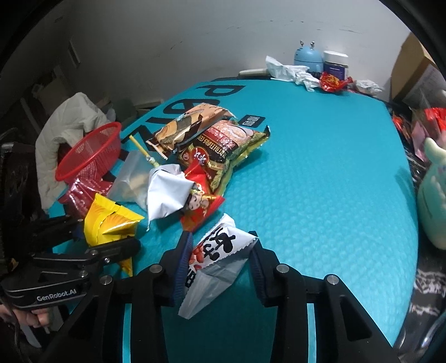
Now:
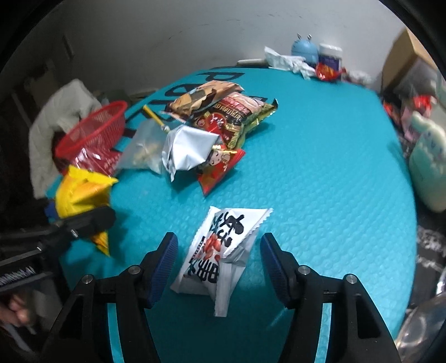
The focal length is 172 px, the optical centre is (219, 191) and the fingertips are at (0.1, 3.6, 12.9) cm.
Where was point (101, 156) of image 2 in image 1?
[92, 187]
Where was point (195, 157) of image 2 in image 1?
[172, 204]
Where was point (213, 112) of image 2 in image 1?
[196, 146]
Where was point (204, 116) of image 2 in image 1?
[189, 149]
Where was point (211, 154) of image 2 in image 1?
[190, 199]
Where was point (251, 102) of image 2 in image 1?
[238, 133]
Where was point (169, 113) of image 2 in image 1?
[154, 145]
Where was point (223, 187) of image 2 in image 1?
[204, 231]
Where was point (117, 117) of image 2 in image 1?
[112, 140]
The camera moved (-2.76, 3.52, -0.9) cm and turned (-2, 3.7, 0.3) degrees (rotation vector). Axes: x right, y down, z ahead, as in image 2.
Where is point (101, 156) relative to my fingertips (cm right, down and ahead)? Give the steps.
Match in image 1: (92, 187)
Lens distortion: too large to triangulate
Depth ~ 18.3 cm
Right of the camera ~ -15.4 cm
Down from the camera ~ -4.6 cm
Offset = (right, down, depth) - fingertips = (-15.4, -4.6, 18.3) - (0.1, 3.6, 12.9) = (-15.5, -8.2, 5.4) cm
If I closed now, would that point be between the fingertips? no
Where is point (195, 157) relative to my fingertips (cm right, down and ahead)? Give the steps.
Match in image 1: (172, 204)
Lens distortion: small
Corrected for the turn = (172, 204) rotated by (2, -3.7, -0.3) degrees = (160, 198)
Parallax in y = 198 - 157 = 41 px
Pixels from centre = 198 - 191 = 7 px
Depth = (focal length * move down - pixels from centre * move ahead) / parallax = (172 * 3.52 - 7 * (-0.9)) / 41 = (605.44 - (-6.3)) / 41 = 611.74 / 41 = 14.9 cm
Right of the camera = (x - centre x) * depth / focal length = (195 - 219) * 14.9 / 172 = -2.1 cm
Down from the camera = (y - centre y) * depth / focal length = (157 - 191) * 14.9 / 172 = -2.9 cm
Offset = (right, down, depth) - fingertips = (-2.1, -2.9, 14.9) - (0.1, 3.6, 12.9) = (-2.2, -6.5, 2.0) cm
If I closed now, would that point be between the fingertips? no
